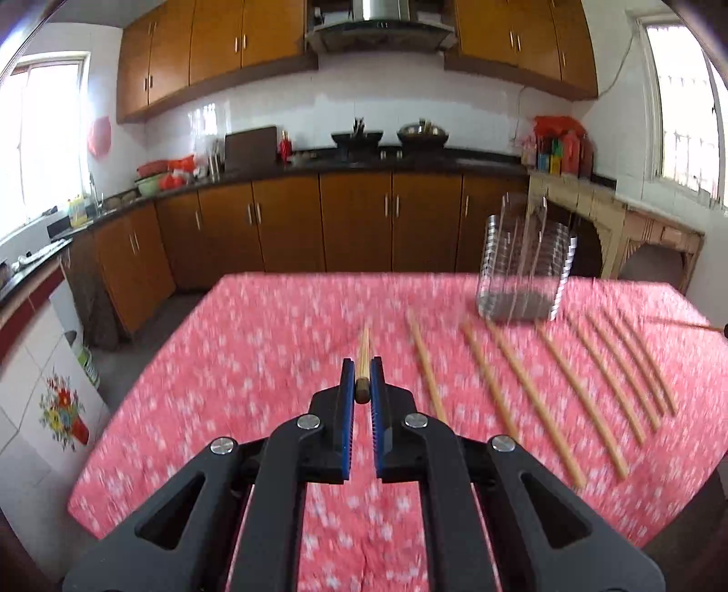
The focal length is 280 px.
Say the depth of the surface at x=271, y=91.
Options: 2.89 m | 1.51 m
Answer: 1.51 m
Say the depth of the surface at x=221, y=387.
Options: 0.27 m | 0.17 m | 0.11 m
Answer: 0.27 m
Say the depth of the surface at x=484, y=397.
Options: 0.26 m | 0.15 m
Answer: 0.26 m
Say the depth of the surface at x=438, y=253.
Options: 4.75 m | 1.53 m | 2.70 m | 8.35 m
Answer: 1.53 m
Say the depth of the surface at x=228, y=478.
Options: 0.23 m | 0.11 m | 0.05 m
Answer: 0.05 m
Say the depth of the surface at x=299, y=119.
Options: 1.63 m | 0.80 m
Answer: 1.63 m
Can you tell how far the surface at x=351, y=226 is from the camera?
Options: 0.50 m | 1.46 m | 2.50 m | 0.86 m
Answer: 1.46 m
